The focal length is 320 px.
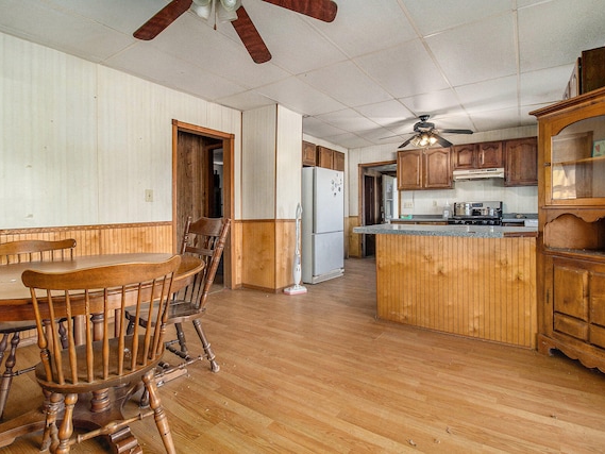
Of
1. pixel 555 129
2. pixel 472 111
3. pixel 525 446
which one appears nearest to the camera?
pixel 525 446

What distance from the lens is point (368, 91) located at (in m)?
3.77

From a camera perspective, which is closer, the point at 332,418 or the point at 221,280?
the point at 332,418

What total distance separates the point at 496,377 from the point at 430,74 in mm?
2875

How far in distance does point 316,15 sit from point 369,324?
2.53 m

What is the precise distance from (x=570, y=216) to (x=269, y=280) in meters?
3.29

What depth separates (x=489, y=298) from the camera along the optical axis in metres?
2.56

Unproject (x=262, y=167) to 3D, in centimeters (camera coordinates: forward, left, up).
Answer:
(438, 55, 82)

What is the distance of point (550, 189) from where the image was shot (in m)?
2.27

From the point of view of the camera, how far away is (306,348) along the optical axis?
2522 millimetres

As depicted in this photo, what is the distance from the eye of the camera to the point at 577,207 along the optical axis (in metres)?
2.10

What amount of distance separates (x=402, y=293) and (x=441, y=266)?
1.53ft

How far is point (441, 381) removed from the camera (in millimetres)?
1995

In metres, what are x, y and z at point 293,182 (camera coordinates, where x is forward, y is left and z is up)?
(4.55, 0.12, 0.64)

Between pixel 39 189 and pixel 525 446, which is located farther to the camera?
pixel 39 189

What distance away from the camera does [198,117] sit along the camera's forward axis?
13.3 feet

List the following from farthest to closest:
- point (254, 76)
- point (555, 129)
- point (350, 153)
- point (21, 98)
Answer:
1. point (350, 153)
2. point (254, 76)
3. point (21, 98)
4. point (555, 129)

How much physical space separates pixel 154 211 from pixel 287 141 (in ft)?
6.38

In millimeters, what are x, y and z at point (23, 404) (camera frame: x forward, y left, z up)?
(1839, 1569, -1002)

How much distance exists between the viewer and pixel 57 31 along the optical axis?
256 centimetres

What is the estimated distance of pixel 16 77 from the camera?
2.66m

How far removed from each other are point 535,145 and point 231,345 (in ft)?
17.9

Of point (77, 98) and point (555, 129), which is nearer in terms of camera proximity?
point (555, 129)
